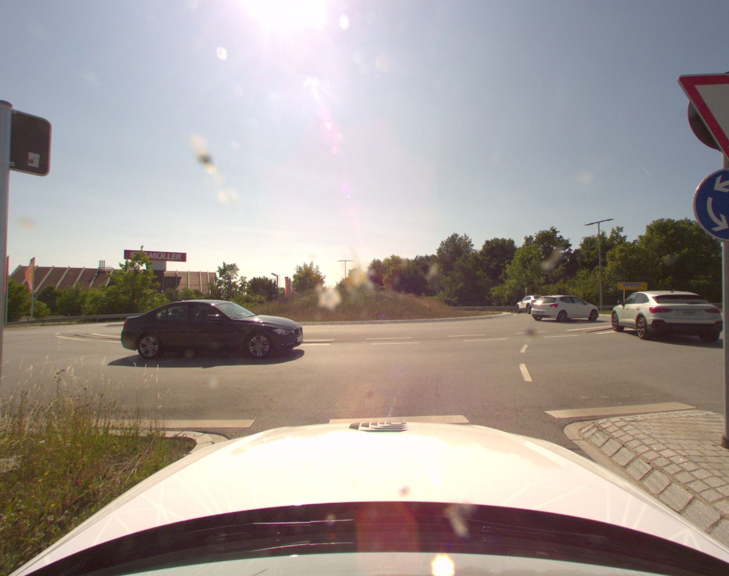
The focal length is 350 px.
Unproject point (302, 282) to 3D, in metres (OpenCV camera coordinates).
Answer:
(-13.45, -1.22, 77.57)

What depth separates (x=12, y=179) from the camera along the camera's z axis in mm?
3001

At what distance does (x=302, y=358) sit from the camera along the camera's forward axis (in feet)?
27.4

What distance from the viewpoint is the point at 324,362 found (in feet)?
25.5

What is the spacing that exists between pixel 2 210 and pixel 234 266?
62.8 metres

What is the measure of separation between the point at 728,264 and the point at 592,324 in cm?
5123

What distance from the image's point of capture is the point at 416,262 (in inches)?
2998

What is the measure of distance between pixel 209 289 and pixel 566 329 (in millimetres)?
58661

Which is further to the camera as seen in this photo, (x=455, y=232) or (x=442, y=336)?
(x=455, y=232)

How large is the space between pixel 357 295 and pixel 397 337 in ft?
55.2

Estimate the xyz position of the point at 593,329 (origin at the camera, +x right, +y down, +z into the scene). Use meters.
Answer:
(9.02, 1.64, 13.58)

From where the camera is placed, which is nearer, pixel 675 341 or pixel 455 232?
pixel 675 341

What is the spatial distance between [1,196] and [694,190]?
5687mm

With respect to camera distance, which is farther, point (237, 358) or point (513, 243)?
point (513, 243)

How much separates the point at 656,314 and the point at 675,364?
430 cm

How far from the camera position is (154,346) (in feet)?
28.8

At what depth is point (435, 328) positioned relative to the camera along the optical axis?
14845 millimetres

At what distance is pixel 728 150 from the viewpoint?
112 inches

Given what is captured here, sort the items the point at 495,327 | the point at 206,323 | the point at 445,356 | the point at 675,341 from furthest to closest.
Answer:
the point at 495,327 > the point at 675,341 > the point at 206,323 > the point at 445,356

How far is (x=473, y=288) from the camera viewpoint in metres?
53.5

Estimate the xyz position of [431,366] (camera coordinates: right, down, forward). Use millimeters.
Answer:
(1351, 1567, 7021)

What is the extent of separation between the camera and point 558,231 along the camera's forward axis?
206ft

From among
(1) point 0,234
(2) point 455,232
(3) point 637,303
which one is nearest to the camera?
(1) point 0,234
